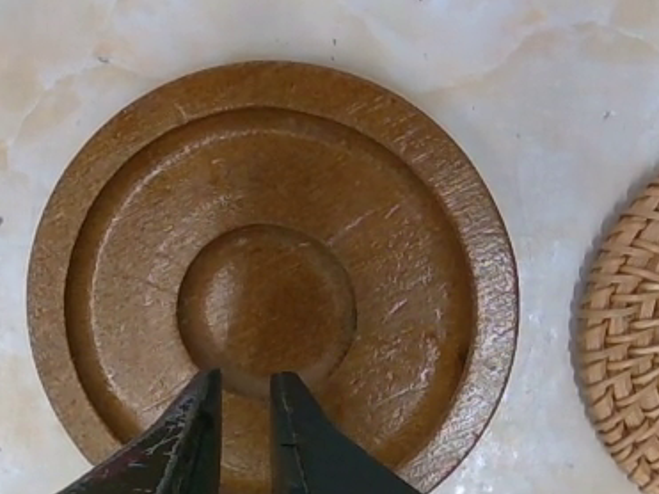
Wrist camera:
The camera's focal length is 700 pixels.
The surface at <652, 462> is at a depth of 6.5 inches.
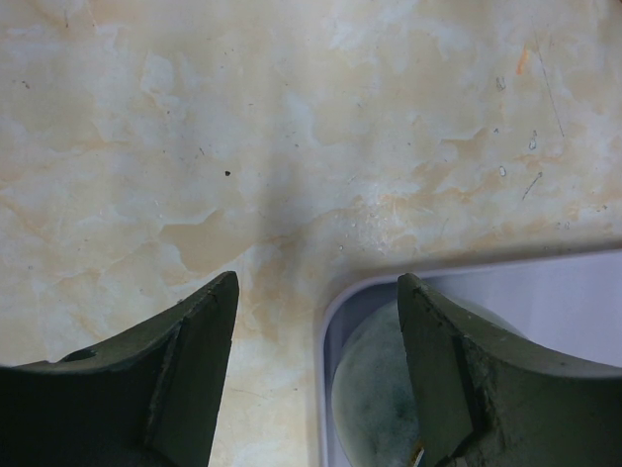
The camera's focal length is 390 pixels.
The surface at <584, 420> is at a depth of 1.9 inches.
